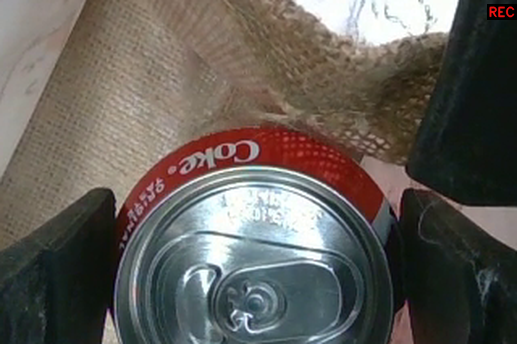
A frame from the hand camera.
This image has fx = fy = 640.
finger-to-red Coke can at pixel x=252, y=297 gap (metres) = 0.03
